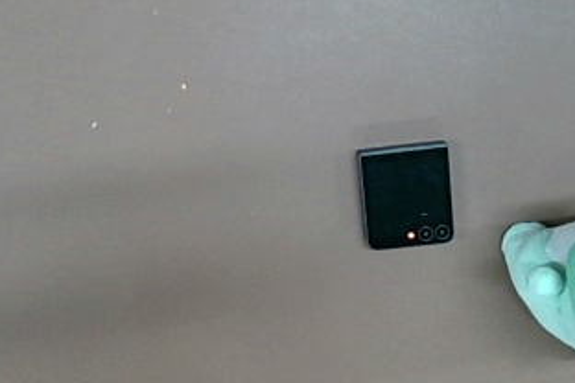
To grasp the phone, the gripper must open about 7 cm.
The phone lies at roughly 58 cm from the camera.
